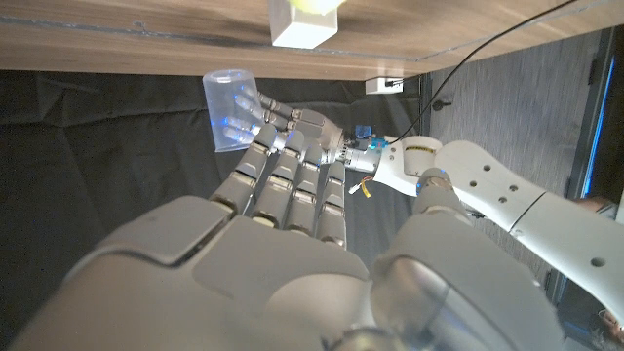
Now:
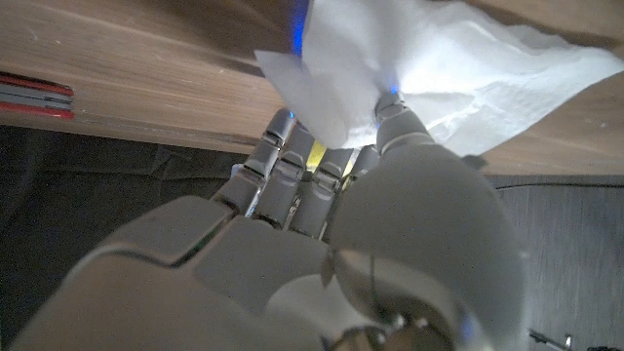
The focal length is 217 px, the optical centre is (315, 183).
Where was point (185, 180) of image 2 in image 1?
[101, 122]
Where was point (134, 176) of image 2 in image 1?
[13, 128]
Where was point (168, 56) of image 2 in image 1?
out of view
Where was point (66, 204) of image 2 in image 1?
out of view
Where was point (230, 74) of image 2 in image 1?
out of view
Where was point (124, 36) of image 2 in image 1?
out of view
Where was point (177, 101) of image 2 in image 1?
out of view
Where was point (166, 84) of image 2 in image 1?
out of view
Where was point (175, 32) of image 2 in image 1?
out of view
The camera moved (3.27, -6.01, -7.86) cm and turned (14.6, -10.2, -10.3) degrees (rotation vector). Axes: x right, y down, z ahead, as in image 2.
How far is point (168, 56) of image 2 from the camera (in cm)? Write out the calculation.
Same point in image 1: out of view, so can't triangulate
Estimated depth ≈ 14.6 cm
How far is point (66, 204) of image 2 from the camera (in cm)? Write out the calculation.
Same point in image 1: out of view, so can't triangulate
Estimated depth ≈ 62.2 cm
